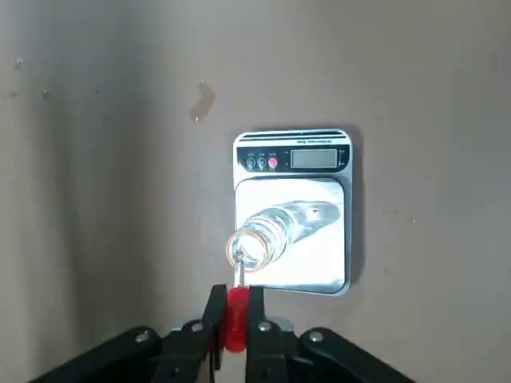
jaw tip to the red dropper bulb distance:
2.2 centimeters.
